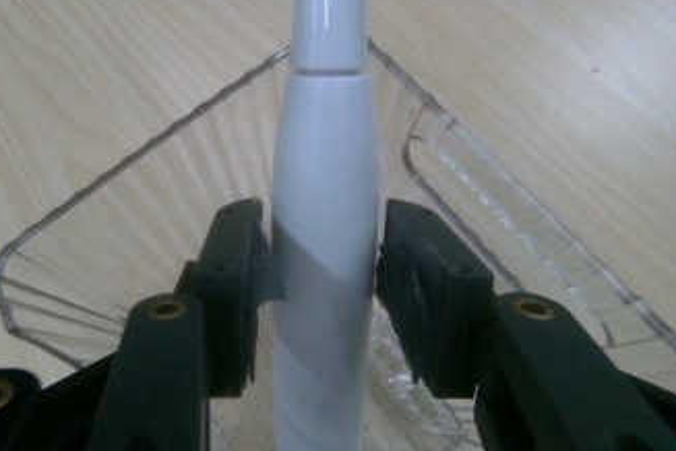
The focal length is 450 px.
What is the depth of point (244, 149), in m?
0.216
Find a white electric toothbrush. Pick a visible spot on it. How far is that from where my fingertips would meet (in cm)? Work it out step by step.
Where the fingertips would meet: at (315, 230), depth ≈ 11.2 cm
White electric toothbrush: at (325, 183), depth ≈ 8.3 cm
Ahead = object depth − fingertip depth = 8.3 − 11.2 = -2.9 cm
Right of the fingertips ≈ -0.1 cm
Down from the fingertips ≈ -1.0 cm
Distance = √(ahead² + right² + down²) = √((-2.9)² + (-0.1)² + (-1.0)²) = 3.1 cm
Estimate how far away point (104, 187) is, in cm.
21.1
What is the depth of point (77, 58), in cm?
24.2
